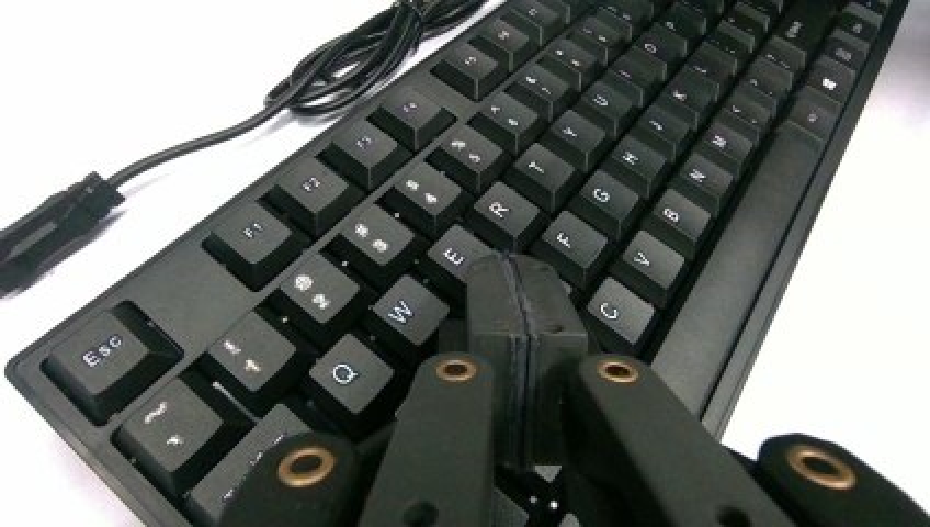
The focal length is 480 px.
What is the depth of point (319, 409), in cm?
9.9
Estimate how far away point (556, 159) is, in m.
0.13
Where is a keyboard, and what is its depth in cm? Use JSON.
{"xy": [670, 115], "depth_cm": 15.1}
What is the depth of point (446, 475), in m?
0.05
